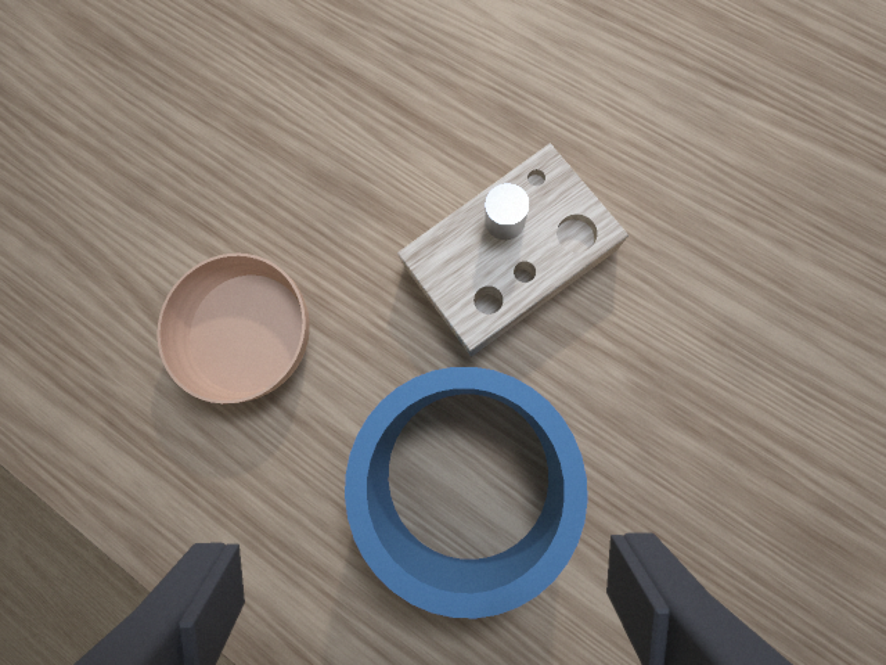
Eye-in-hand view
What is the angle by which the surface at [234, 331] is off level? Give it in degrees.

0

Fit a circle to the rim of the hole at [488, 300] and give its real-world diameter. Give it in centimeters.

1.3

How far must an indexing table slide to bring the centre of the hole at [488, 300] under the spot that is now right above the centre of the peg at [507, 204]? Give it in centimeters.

3.9

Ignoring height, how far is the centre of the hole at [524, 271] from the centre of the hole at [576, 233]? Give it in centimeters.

3.0

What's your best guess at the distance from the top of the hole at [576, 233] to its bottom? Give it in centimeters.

0.7

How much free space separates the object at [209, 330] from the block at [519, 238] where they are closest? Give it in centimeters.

5.0

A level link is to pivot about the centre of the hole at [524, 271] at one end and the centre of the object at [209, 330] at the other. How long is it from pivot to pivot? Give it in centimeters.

14.0

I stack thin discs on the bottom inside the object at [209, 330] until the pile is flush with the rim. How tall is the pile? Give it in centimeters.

1.8

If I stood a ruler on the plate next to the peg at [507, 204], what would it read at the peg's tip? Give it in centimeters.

1.9

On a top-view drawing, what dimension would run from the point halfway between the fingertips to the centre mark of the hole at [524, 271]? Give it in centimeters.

9.9

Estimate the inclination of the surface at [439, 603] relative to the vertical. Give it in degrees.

90

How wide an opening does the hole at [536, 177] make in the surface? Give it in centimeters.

0.8

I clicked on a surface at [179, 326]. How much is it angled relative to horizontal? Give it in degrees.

71

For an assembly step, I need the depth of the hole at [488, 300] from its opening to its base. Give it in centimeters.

1.7

